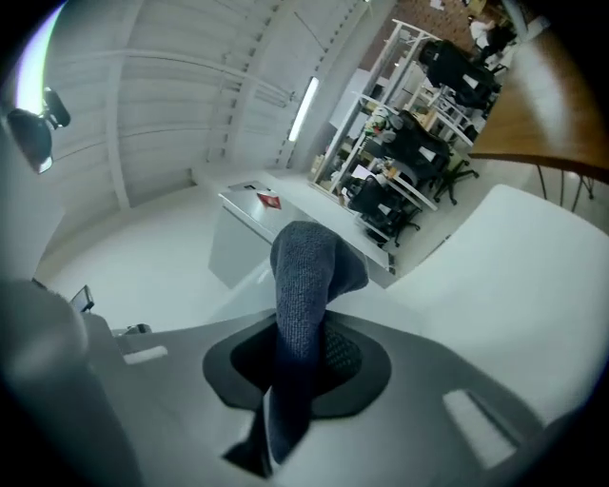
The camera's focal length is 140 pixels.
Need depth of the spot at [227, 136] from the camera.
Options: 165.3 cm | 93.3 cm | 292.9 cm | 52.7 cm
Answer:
165.3 cm
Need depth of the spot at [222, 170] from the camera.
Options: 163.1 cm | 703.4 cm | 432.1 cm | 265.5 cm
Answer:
163.1 cm
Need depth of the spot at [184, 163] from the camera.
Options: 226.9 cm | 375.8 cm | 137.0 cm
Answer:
137.0 cm
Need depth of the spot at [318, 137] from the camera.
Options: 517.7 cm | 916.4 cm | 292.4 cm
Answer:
292.4 cm
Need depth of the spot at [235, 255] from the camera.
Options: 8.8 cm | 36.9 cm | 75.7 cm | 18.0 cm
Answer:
75.7 cm
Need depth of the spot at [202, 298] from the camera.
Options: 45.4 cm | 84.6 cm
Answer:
84.6 cm
